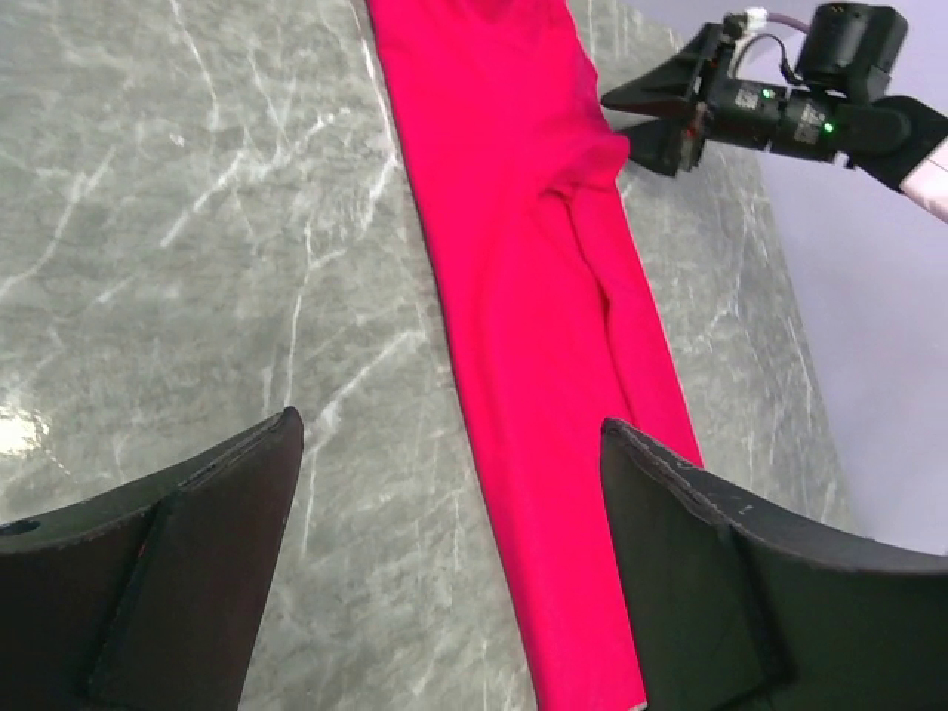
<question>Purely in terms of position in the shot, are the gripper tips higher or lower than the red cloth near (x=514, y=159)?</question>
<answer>lower</answer>
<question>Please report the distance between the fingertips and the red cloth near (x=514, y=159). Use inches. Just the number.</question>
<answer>15.1</answer>
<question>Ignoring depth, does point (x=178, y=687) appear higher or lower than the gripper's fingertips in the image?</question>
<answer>lower</answer>
